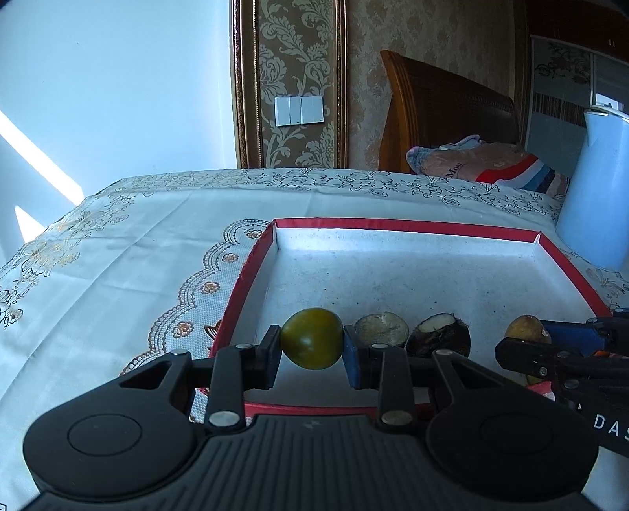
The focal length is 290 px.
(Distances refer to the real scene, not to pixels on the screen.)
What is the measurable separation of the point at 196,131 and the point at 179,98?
11.2cm

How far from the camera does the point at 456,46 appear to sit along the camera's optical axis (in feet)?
3.932

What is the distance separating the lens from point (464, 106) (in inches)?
50.49

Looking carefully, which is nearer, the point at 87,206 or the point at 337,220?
the point at 337,220

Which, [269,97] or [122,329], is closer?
[122,329]

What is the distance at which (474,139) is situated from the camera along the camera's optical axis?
1.335m

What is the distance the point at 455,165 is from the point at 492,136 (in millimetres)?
1038

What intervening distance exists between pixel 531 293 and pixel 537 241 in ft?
0.280

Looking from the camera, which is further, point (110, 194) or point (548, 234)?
point (110, 194)

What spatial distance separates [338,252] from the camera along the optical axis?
0.295 meters

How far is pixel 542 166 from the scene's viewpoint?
1.373 m

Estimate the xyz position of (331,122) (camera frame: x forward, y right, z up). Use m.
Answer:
(0.918, 0.070, 0.469)

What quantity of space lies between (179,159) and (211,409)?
0.823 meters

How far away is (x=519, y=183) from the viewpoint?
3.565 ft

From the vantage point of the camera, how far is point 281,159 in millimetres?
873

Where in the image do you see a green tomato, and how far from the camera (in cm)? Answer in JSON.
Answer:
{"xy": [311, 338], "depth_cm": 13.5}

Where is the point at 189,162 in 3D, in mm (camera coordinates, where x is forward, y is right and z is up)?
(753, -345, 280)

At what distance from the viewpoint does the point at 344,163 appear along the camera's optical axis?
3.381ft
